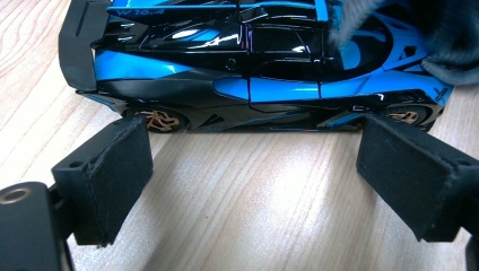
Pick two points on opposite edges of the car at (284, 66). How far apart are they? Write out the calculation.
True size ~ 12.1 cm
Edge pixels: (61, 66), (420, 66)
Size in the image = 420 - 61 = 359 px
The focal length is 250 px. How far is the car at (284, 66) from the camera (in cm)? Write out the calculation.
Distance from the camera = focal length * true size / size in the image = 250 * 12.1 / 359 = 8.4 cm
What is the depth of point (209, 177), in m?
0.098
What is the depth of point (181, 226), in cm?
9.1
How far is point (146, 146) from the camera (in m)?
0.085
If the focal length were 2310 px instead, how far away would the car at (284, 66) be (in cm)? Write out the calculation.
Distance from the camera = focal length * true size / size in the image = 2310 * 12.1 / 359 = 77.9 cm
